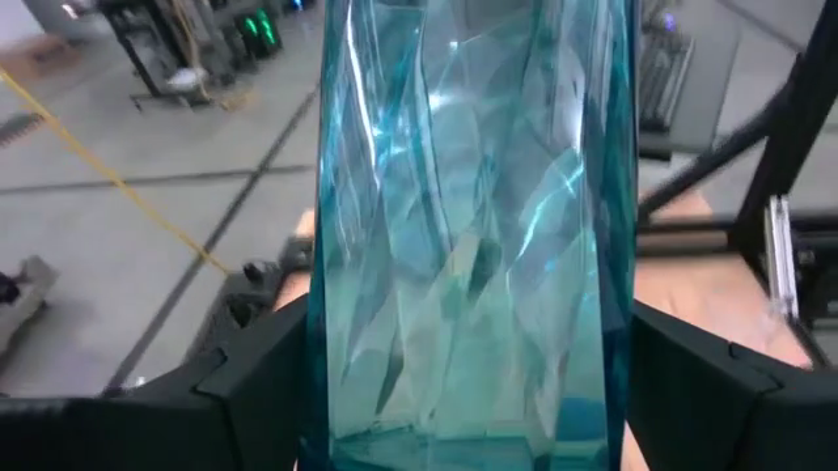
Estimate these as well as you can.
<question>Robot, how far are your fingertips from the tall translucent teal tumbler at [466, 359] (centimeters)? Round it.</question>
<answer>My estimate: 4 centimeters.</answer>
